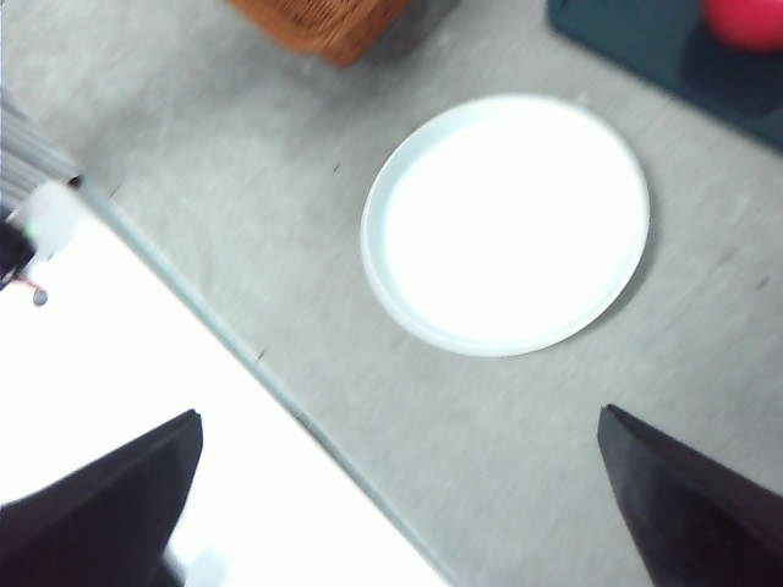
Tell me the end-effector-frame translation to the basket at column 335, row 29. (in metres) 0.046 m to the left, 0.103 m up, 0.326 m forward.
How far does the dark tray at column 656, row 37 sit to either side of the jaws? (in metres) 0.176 m to the right.
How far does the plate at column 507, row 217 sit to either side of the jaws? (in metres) 0.072 m to the right.
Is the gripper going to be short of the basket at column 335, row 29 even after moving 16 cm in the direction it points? Yep.
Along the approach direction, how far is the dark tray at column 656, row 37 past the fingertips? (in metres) 0.317 m.
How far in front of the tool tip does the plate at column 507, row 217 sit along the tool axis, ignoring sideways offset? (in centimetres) 26.6 cm.
